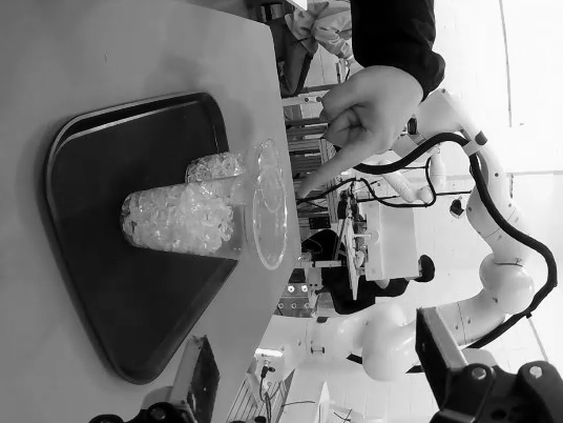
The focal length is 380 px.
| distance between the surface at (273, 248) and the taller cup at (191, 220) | 8.0 centimetres |
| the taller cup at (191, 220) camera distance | 31.8 centimetres |
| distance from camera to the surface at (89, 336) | 29.4 centimetres |
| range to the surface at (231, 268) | 55.8 centimetres |
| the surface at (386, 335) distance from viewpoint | 82.7 centimetres |
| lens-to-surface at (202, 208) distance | 31.4 centimetres |
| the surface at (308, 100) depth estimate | 215.8 centimetres |
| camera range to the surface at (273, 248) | 34.8 centimetres |
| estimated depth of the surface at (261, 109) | 75.2 centimetres |
